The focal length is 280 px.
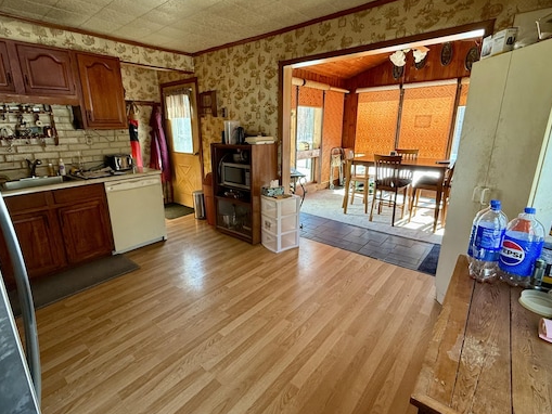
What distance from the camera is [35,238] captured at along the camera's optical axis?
2.56 meters

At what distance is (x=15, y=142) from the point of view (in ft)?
8.97

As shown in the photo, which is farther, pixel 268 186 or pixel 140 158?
pixel 140 158

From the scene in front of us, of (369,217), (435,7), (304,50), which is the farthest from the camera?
(369,217)

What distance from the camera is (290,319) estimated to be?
2200 mm

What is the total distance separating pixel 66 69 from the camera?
2747 mm

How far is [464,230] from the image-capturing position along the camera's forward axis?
2.08 m

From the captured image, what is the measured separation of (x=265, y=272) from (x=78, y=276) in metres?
1.88

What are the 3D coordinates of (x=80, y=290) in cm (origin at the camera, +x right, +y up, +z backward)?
(-181, -77, -249)

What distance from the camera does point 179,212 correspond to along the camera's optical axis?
190 inches

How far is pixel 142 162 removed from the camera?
197 inches

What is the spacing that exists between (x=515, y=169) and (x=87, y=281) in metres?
3.54

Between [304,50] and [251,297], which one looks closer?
[251,297]

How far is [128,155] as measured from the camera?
3576mm

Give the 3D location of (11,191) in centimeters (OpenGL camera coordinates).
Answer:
(-240, 14, -239)

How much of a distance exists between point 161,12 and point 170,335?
2.89m

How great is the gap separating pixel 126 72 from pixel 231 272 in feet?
12.6

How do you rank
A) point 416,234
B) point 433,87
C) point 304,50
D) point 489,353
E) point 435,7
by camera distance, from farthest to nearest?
point 433,87 → point 416,234 → point 304,50 → point 435,7 → point 489,353

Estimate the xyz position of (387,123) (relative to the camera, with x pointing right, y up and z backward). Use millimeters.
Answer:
(2568, 1959, -6476)

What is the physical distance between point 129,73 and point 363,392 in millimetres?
5213

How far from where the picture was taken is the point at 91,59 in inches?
114

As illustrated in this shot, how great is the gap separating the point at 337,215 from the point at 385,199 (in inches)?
42.7
